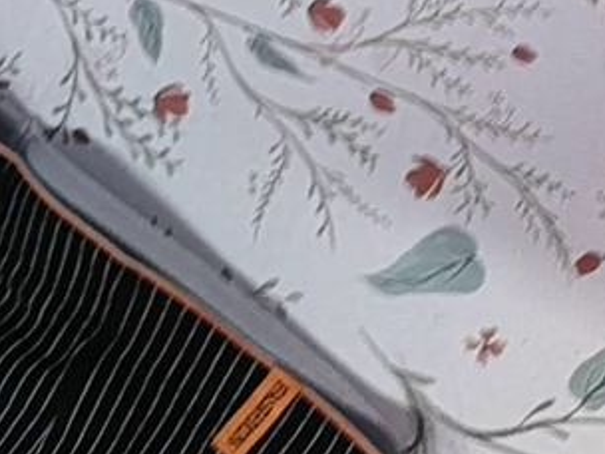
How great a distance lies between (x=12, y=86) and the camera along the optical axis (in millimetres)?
207

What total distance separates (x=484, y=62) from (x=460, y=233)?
5.0 centimetres

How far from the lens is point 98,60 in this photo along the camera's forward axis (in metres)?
0.204

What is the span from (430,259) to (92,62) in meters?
0.119

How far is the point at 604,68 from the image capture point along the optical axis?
18.5 centimetres

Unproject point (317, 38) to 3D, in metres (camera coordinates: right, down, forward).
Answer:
(0.005, -0.055, 0.195)

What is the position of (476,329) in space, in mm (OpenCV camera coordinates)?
(49, 28, 186)

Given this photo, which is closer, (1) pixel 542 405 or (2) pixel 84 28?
(1) pixel 542 405

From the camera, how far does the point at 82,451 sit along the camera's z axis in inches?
7.50

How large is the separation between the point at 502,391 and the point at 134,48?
14.9 centimetres

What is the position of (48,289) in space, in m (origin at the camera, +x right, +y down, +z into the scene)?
(-0.075, 0.018, 0.191)

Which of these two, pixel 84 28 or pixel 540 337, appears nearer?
pixel 540 337

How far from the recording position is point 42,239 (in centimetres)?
18.9

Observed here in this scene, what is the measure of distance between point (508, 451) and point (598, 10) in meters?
0.131

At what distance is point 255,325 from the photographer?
0.193 m

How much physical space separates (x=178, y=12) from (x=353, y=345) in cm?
11.3

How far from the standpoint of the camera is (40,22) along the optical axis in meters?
0.207

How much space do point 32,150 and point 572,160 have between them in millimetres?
163

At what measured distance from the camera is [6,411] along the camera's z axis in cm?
19.5

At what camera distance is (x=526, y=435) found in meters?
0.182
